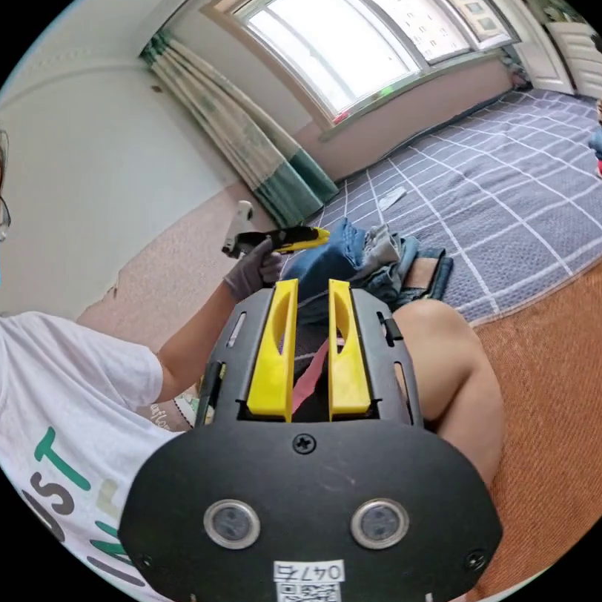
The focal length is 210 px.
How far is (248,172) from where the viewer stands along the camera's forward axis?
1.40 meters

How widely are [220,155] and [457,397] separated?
193.4 centimetres

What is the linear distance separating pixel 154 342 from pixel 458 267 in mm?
1032

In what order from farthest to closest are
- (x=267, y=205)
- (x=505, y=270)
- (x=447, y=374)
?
(x=267, y=205), (x=505, y=270), (x=447, y=374)

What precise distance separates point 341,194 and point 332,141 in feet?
1.54

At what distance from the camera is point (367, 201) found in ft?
3.27

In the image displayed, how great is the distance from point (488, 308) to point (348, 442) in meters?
0.42

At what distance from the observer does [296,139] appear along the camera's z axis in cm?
133.3

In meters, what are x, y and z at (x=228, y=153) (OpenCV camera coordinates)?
(-0.591, -1.127, 1.316)

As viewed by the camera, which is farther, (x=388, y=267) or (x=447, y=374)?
(x=388, y=267)

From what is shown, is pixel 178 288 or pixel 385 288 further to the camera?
pixel 178 288

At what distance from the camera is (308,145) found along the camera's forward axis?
4.455 feet

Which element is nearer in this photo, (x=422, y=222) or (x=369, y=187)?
(x=422, y=222)

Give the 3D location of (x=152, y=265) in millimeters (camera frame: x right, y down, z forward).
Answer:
(-667, -142, 792)

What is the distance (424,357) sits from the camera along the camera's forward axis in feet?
0.61

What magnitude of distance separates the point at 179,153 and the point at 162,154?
0.454 feet

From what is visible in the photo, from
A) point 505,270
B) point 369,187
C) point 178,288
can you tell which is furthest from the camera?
point 369,187

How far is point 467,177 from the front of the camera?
0.54 m

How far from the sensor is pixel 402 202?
0.74 meters

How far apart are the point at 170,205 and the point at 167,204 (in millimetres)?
22

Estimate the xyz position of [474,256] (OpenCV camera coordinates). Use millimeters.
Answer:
(408, -99, 376)

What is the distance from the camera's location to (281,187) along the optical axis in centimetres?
141.8

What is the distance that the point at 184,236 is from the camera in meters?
0.97
